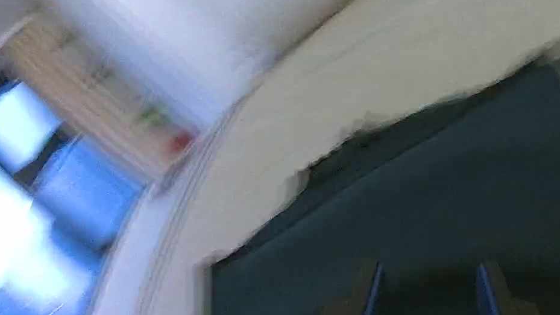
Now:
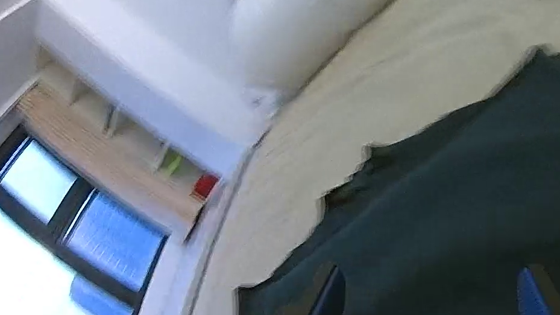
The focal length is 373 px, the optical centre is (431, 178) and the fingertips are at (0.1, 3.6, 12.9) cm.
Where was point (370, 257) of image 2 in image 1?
[346, 242]
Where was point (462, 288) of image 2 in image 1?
[443, 292]
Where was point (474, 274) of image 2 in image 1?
[457, 280]
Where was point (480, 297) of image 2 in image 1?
[462, 306]
